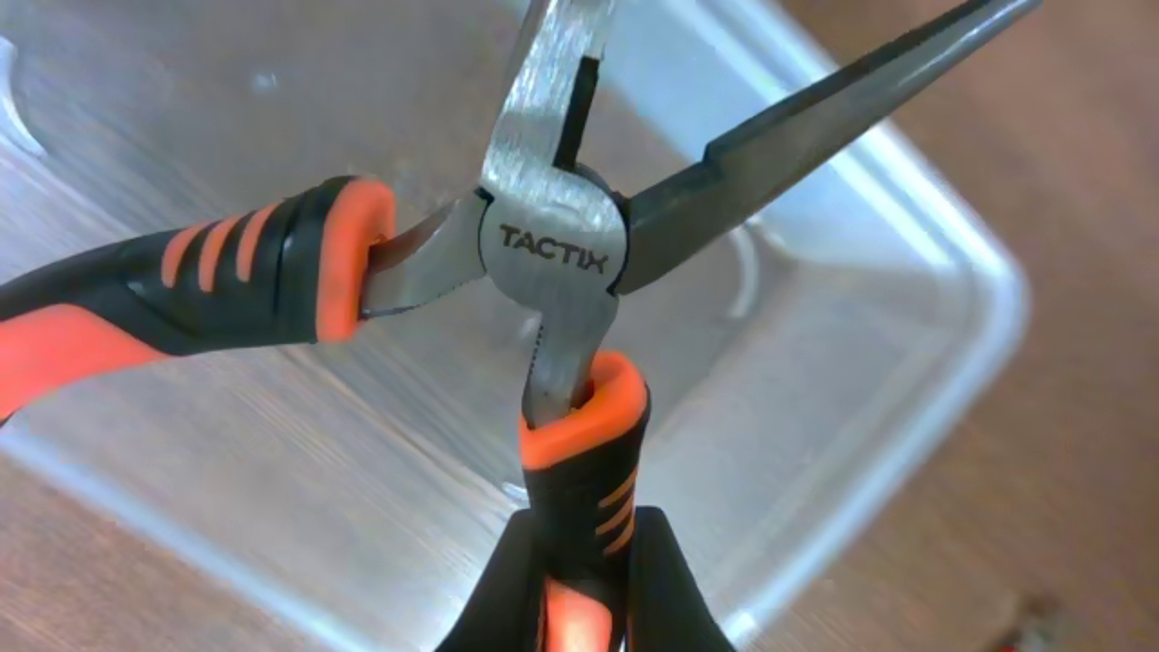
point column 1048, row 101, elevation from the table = 0.0 inches
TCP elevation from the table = 5.9 inches
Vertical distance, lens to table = 9.3 inches
